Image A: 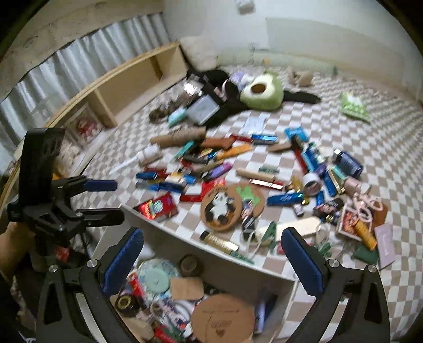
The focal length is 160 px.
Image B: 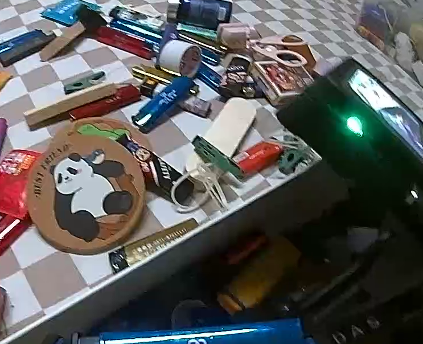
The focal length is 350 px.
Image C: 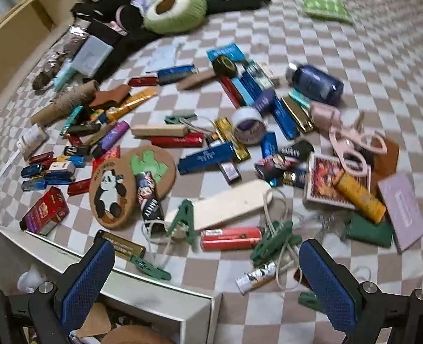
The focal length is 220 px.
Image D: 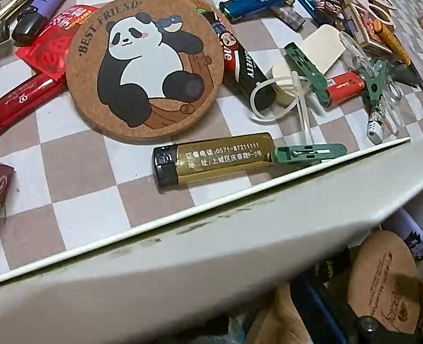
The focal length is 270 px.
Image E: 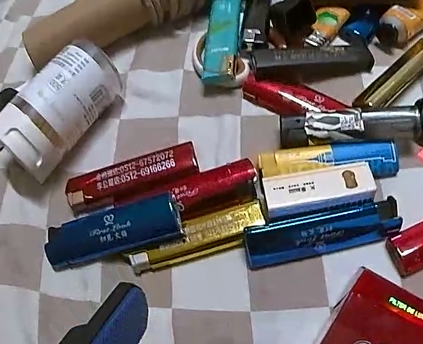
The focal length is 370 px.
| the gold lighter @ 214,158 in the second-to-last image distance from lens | 0.155 m |
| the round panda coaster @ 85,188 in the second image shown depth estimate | 0.265 m |
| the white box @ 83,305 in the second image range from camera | 0.130 m |
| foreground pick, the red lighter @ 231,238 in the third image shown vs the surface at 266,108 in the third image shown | The red lighter @ 231,238 in the third image shown |
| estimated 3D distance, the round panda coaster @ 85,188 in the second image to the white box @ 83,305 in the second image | 0.149 m |
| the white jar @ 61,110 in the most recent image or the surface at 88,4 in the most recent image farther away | The surface at 88,4 in the most recent image |
